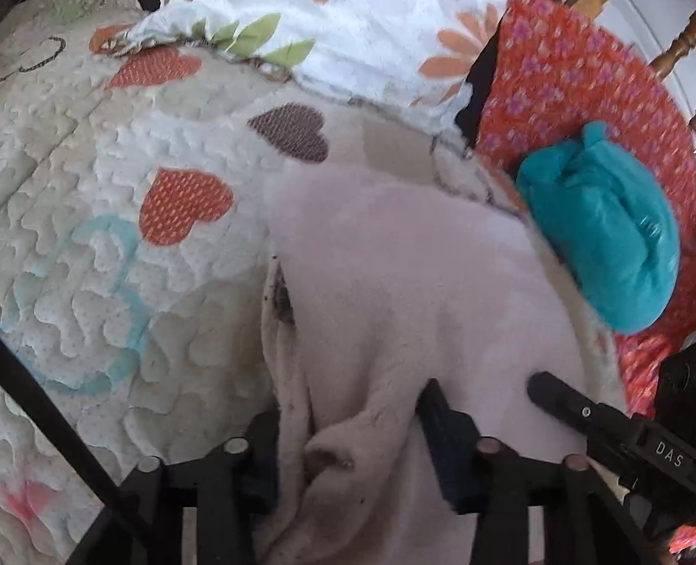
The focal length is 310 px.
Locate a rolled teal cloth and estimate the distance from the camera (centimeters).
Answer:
(602,232), 29.5 centimeters

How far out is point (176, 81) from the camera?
0.19 m

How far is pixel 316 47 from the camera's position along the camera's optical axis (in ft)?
0.79

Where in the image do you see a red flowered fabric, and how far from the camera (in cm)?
(567,81), 29.6 cm

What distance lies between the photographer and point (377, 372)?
105mm

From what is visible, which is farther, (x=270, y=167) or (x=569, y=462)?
(x=270, y=167)

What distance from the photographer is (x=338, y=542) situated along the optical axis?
7.1cm

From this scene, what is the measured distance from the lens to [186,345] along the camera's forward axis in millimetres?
122

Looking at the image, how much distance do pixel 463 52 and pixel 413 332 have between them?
0.33 m

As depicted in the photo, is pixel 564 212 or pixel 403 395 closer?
pixel 403 395

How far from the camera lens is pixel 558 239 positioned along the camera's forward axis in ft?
1.14

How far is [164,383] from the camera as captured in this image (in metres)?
0.11

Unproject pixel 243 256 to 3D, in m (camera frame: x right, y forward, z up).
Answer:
(-0.056, 0.158, 0.015)

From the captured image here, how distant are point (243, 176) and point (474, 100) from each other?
36.4 cm

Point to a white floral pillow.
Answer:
(347, 37)

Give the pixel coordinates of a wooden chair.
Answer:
(691, 46)

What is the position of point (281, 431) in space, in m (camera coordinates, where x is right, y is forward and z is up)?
(-0.022, 0.088, -0.047)

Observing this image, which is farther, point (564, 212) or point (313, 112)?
point (564, 212)

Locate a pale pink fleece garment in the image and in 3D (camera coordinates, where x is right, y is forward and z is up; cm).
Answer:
(417, 282), at (3.3, 14.5, 0.0)

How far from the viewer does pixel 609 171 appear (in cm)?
29.1

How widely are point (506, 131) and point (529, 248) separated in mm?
285

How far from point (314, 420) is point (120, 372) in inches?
3.43
